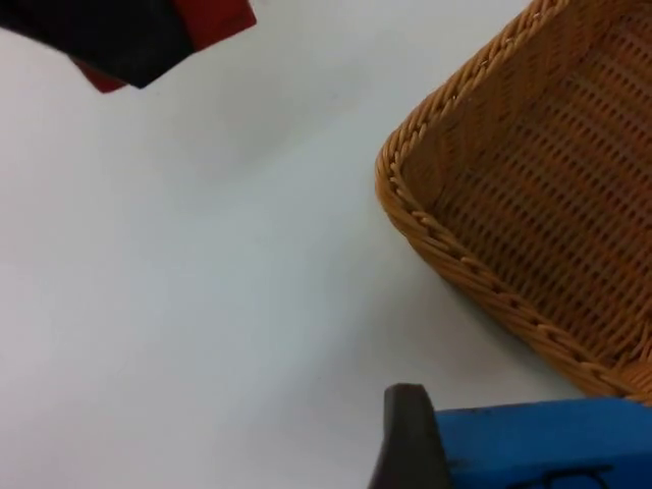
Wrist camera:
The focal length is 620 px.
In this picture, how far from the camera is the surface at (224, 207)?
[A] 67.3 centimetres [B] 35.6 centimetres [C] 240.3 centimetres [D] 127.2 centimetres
B
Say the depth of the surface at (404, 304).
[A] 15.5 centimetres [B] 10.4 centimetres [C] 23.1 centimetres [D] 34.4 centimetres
D
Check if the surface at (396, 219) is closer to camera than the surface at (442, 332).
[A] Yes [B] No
A
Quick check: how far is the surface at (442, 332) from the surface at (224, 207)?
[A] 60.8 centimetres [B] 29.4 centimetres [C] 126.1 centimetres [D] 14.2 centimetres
D
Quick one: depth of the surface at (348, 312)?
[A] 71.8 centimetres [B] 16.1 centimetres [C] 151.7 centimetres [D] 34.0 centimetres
D
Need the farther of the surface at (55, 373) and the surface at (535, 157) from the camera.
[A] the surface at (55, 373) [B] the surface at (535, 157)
B
